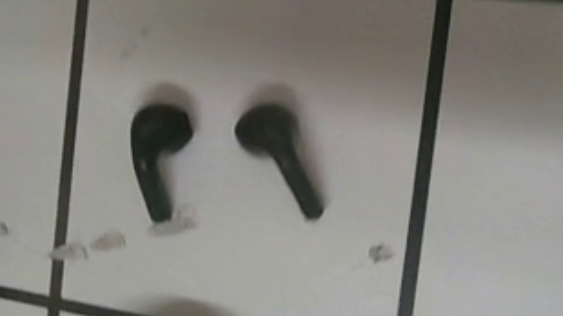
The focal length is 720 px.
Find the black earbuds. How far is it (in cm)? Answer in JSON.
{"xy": [160, 129], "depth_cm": 19.1}
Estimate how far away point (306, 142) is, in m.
0.190
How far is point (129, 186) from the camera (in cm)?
20.3
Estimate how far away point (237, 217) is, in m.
0.195
